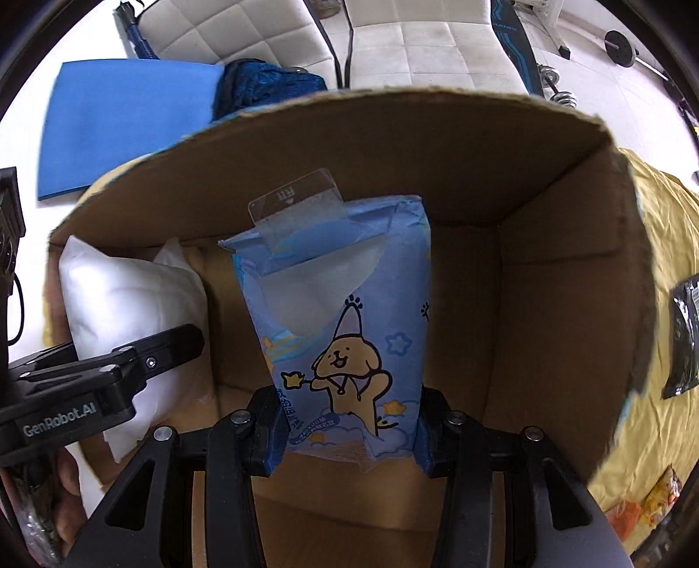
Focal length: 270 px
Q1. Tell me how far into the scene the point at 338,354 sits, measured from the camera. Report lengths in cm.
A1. Roughly 8.5 centimetres.

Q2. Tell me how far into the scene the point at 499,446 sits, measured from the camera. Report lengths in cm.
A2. Roughly 6.6 centimetres.

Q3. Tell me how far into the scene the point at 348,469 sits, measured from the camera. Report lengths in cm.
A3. Roughly 16.0 centimetres.

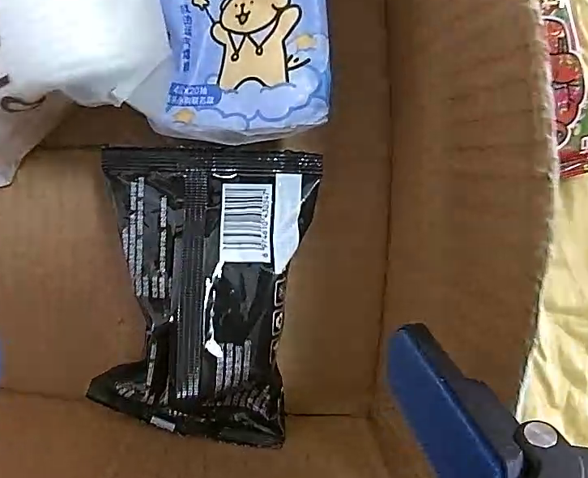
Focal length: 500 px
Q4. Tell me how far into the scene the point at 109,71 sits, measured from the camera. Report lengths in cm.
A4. Roughly 12.8 centimetres.

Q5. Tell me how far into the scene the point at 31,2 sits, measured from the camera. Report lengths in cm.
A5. Roughly 11.8 centimetres.

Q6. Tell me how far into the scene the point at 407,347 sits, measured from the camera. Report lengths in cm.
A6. Roughly 10.8 centimetres.

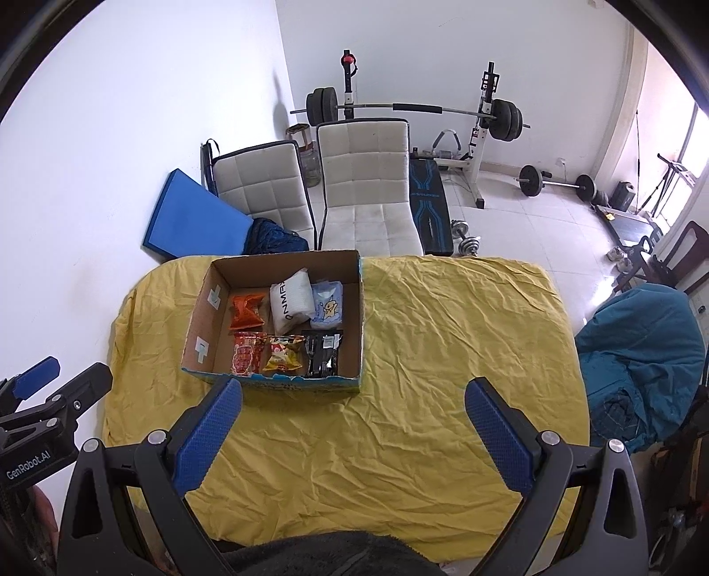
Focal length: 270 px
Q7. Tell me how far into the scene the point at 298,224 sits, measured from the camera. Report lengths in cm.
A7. Roughly 108.4 centimetres.

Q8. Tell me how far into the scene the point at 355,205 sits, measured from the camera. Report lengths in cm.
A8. Roughly 116.5 centimetres.

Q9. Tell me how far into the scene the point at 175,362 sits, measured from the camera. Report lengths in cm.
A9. Roughly 48.5 centimetres.

